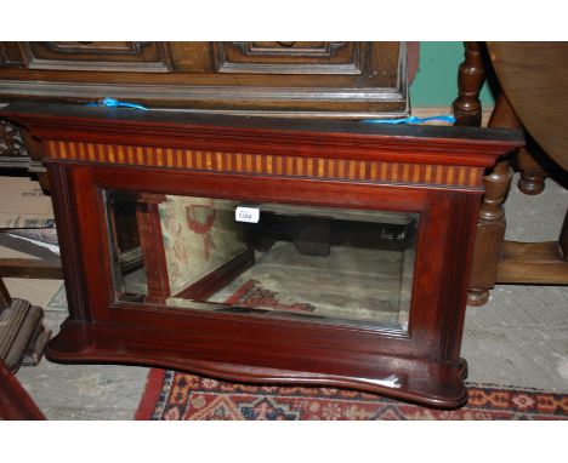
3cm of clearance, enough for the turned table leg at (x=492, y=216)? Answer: no
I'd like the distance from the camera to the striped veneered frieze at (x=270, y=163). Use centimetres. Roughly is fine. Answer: Roughly 208cm.
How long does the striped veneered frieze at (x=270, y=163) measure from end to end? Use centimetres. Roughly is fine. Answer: About 93cm.
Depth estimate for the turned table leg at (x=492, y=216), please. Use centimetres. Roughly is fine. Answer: 245cm or so.
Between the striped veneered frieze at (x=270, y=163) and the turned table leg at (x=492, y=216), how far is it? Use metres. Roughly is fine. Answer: Straight line: 0.68m.
